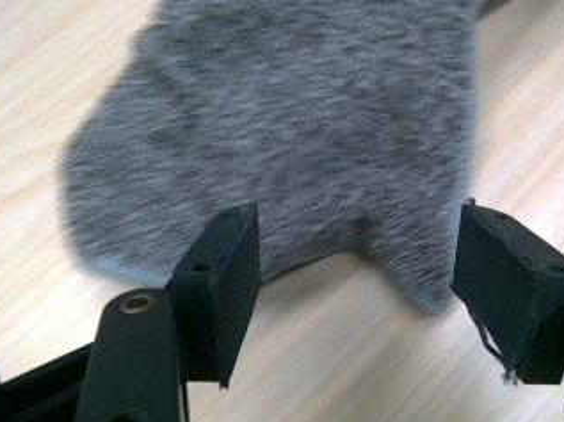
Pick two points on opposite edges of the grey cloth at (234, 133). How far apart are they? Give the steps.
True size ≈ 16.6 cm
Edges: (89, 119), (469, 158)
Size in the image = sqrt((469 - 89)^2 + (158 - 119)^2) = 382 px
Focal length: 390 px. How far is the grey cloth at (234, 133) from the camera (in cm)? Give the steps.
Depth = focal length * true size / size in the image = 390 * 16.6 / 382 = 16.9 cm
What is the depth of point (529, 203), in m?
0.14
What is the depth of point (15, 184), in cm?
16.7
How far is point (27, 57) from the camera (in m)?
0.20
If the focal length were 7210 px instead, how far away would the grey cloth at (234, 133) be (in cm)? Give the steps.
Depth = focal length * true size / size in the image = 7210 * 16.6 / 382 = 313.3 cm
